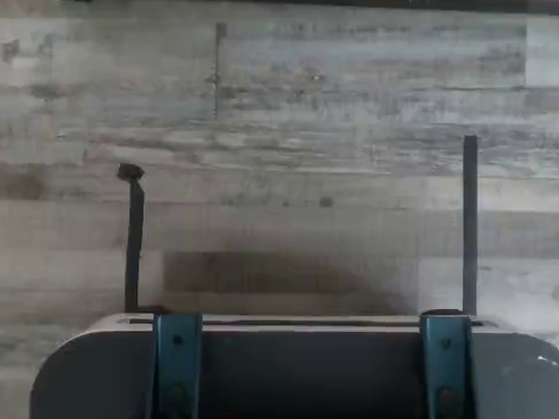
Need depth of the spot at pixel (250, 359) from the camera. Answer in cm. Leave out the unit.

61.3

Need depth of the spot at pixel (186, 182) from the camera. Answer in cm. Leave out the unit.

93.9

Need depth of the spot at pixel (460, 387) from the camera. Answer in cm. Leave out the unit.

58.7

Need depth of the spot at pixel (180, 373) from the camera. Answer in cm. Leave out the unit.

58.5

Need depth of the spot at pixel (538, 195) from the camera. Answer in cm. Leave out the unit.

95.0

